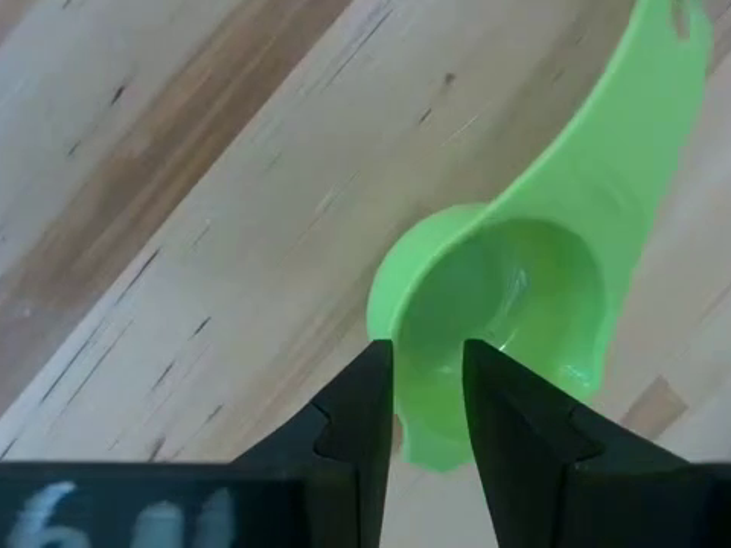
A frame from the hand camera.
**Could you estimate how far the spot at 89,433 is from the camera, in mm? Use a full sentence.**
The distance between the lens and the spot at 89,433 is 134 millimetres.

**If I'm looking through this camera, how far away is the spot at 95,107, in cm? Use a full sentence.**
The spot at 95,107 lies at roughly 10.9 centimetres from the camera.

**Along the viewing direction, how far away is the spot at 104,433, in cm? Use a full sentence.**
The z-distance from the camera to the spot at 104,433 is 13.5 centimetres.

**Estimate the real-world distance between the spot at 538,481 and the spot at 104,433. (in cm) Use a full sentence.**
Between the spot at 538,481 and the spot at 104,433, the distance is 11.8 centimetres.

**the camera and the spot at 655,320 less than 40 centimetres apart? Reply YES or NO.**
YES.

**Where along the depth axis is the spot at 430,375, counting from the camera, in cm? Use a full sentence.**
The camera is separated from the spot at 430,375 by 14.2 centimetres.

